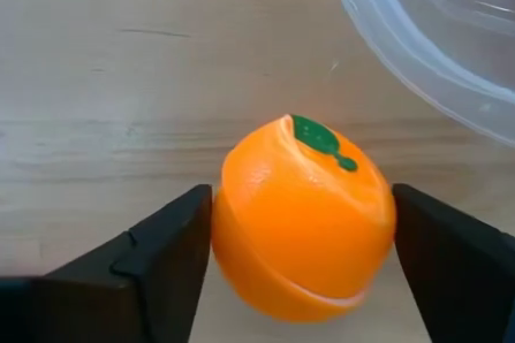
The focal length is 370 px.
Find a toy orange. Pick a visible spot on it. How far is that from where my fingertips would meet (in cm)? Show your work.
Where the fingertips would meet: at (309, 204), depth ≈ 11.0 cm
Toy orange: at (300, 221), depth ≈ 9.1 cm
Ahead = object depth − fingertip depth = 9.1 − 11.0 = -1.9 cm
Right of the fingertips ≈ -0.4 cm
Down from the fingertips ≈ 0.1 cm
Distance = √(ahead² + right² + down²) = √((-1.9)² + (-0.4)² + 0.1²) = 1.9 cm
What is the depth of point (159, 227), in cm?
7.5
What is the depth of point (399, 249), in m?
0.097
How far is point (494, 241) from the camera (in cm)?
7.1
